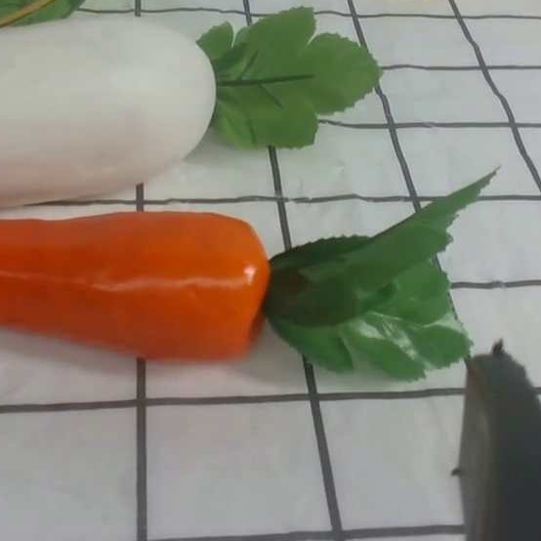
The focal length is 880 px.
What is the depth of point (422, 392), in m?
0.258
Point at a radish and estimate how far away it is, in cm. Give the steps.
Pixel: (42, 112)
Opposite edges: (73, 17), (98, 194)
Span in pixels = sqrt((98 - 73)^2 + (194 - 17)^2) = 179 px
Physical span ≈ 5.8 cm
Depth = focal length * physical span / span in pixels = 880 * 5.8 / 179 = 28.5 cm
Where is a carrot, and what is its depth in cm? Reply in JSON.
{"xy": [154, 285], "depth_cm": 23.8}
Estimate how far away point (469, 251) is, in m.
0.303
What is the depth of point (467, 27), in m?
0.402
